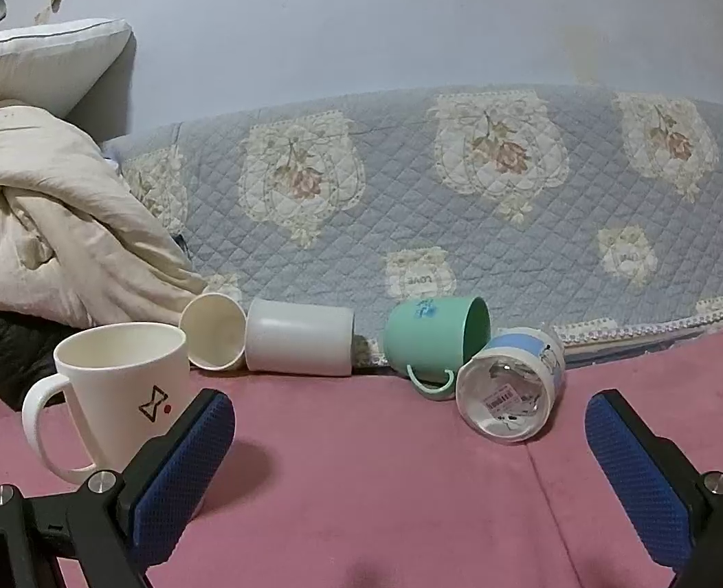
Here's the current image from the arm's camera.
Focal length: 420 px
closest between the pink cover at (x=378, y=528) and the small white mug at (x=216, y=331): The pink cover
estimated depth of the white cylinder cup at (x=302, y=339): 42.2 centimeters
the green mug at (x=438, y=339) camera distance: 38.3 centimeters
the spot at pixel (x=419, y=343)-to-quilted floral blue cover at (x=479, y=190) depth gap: 14.6 centimeters
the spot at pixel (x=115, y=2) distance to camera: 67.0 centimeters
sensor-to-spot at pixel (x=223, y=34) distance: 65.6 centimeters
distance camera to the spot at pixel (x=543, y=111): 52.6 centimeters
